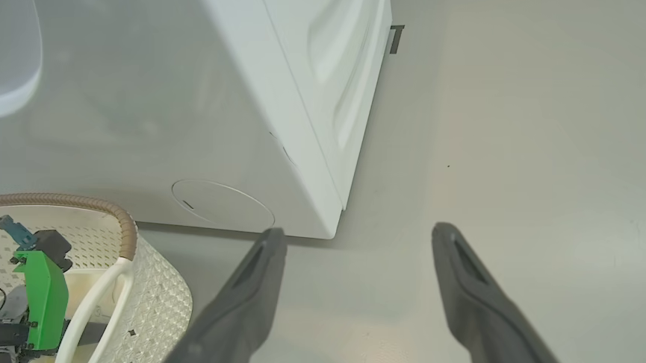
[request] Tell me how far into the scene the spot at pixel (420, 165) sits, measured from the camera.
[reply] around 45.3 centimetres
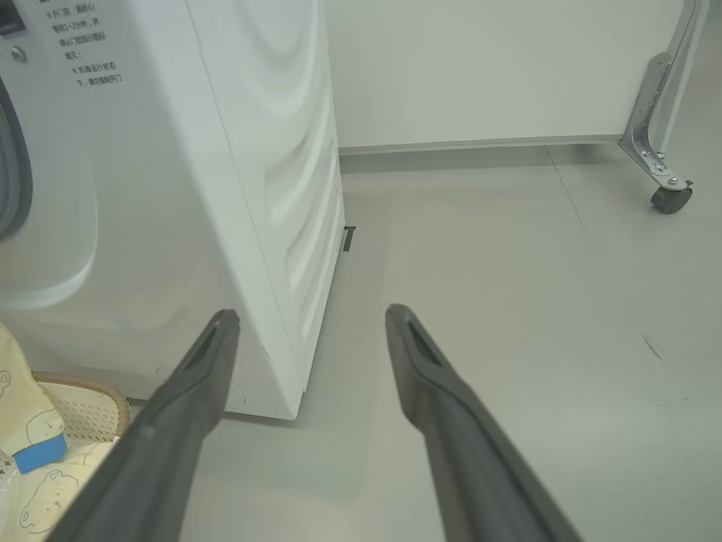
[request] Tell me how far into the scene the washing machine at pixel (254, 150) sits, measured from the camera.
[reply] around 29.6 centimetres
